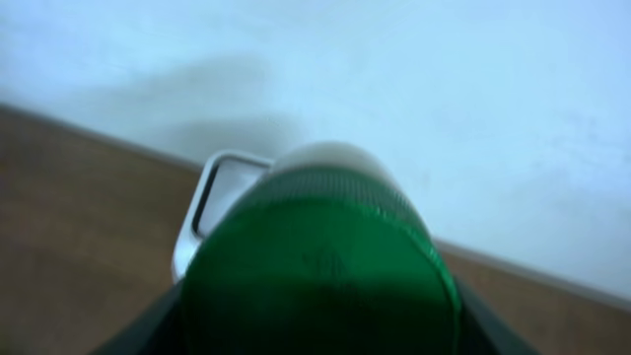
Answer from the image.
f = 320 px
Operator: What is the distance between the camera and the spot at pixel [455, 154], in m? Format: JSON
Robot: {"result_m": 0.290}
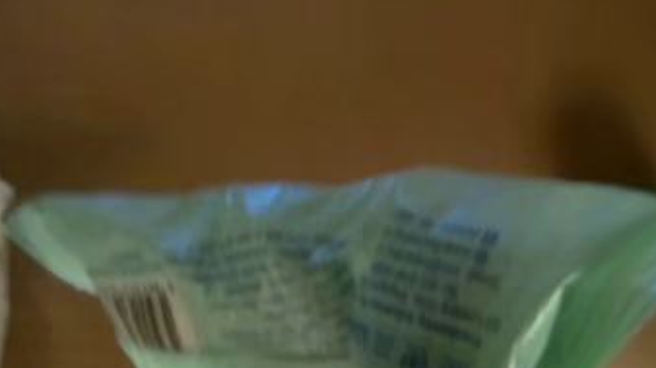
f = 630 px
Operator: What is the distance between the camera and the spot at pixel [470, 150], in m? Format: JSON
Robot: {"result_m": 0.385}
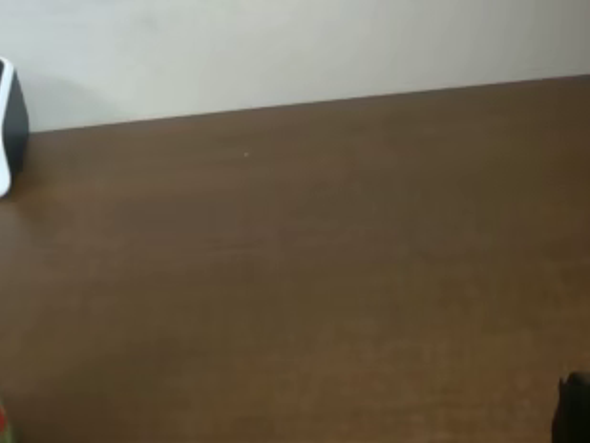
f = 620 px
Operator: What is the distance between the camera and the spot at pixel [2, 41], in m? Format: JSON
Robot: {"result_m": 0.563}
